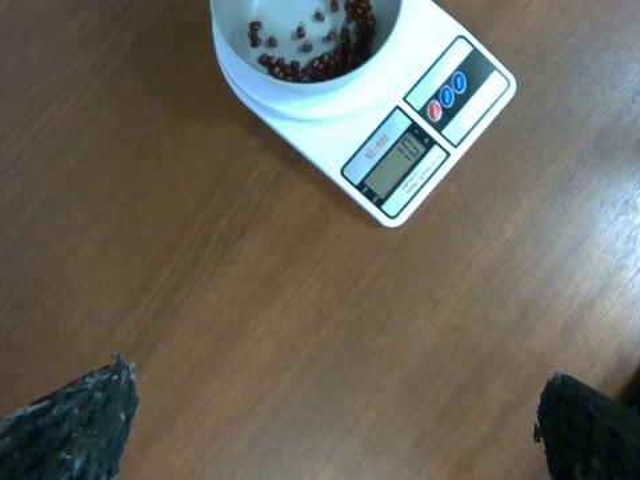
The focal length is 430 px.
Compared with the jaws, the display is off to the right.
The distance from the fingertips to the scale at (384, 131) is 0.26 m.
Moving straight along its axis, the tool tip reaches the level of the display after 0.25 m.
